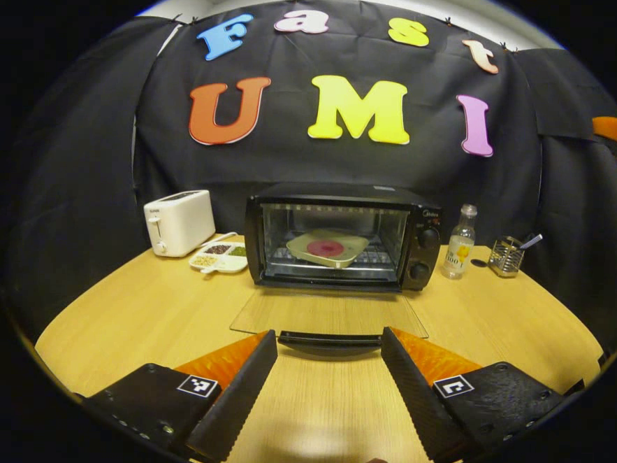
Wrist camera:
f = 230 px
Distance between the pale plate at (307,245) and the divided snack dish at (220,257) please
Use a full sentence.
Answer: A string stretched from the pale plate at (307,245) to the divided snack dish at (220,257) would measure 0.212 metres.
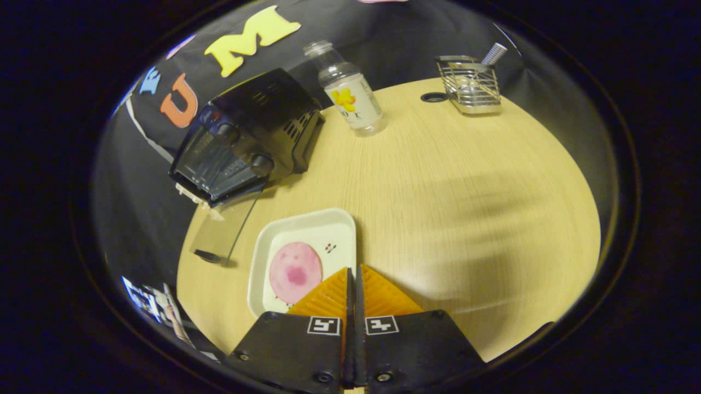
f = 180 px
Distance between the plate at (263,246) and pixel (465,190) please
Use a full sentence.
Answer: A string stretched from the plate at (263,246) to pixel (465,190) would measure 0.250 metres.
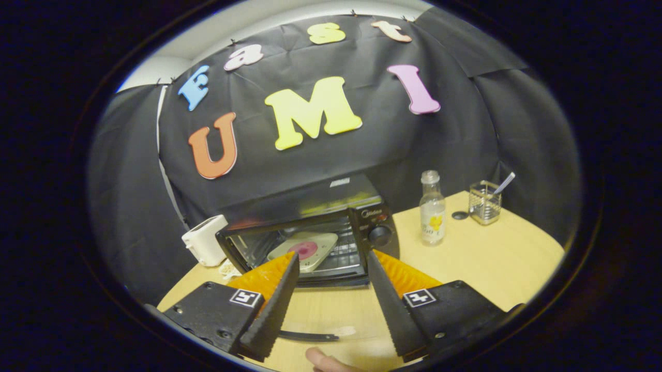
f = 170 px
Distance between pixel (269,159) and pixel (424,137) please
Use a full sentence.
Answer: A string stretched from pixel (269,159) to pixel (424,137) would measure 0.653 metres.
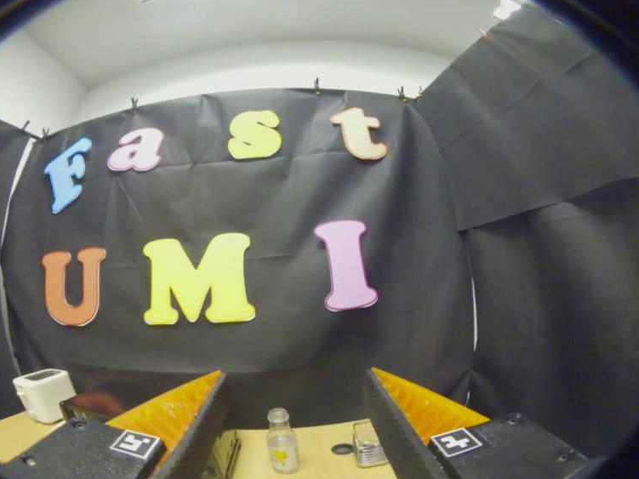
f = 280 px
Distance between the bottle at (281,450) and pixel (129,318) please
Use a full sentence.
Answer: A string stretched from the bottle at (281,450) to pixel (129,318) would measure 0.643 metres.
